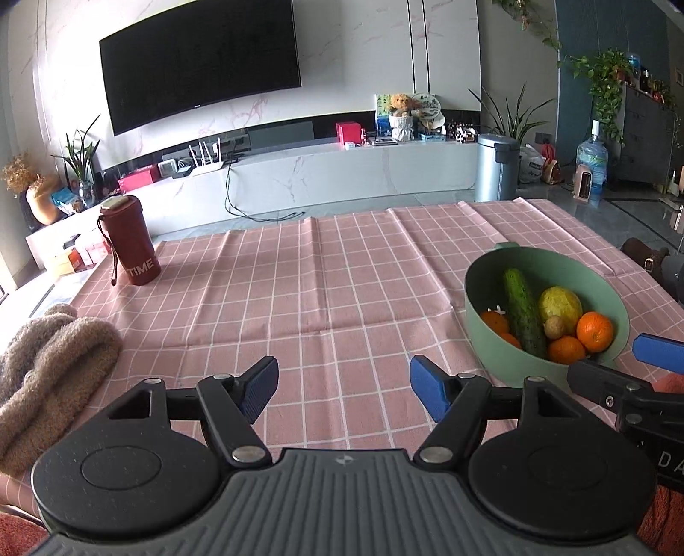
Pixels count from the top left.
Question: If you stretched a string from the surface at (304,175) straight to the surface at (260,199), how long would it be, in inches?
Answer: It comes to 11.1in.

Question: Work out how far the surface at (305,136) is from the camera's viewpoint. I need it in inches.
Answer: That's 71.5in.

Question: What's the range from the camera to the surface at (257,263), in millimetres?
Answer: It's 522mm away.

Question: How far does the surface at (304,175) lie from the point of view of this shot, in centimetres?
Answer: It's roughly 167.6cm from the lens.

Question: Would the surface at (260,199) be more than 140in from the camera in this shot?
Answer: No

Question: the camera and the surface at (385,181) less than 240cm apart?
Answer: Yes

